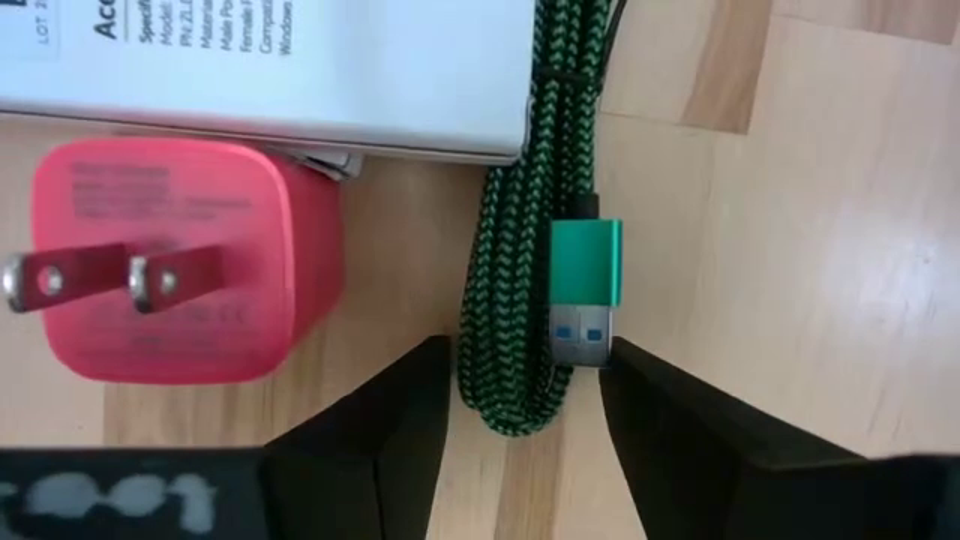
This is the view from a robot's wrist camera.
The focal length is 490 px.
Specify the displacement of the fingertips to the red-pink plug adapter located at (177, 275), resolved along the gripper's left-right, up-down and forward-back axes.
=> left: 1.9 inches / up: 1.4 inches / back: 1.6 inches
